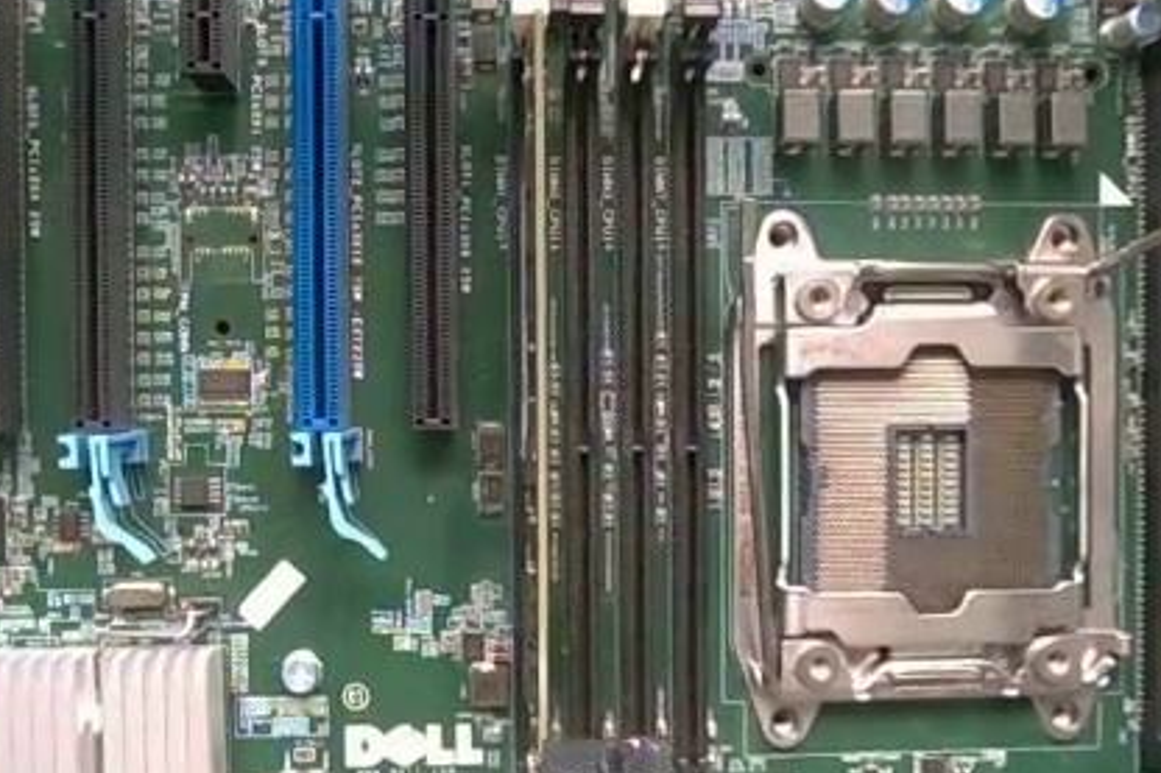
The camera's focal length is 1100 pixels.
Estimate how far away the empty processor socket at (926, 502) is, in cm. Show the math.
Real span ≈ 8.4 cm
Edge pixels: (919, 265), (932, 700)
Span in the image = √((932 − 919)² + (700 − 265)²) = 435 px
Depth = focal length × real span / span in the image = 1100 × 8.4 / 435 = 21.2 cm
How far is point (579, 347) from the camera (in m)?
0.21
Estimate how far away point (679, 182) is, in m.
0.21
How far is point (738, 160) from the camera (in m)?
0.21
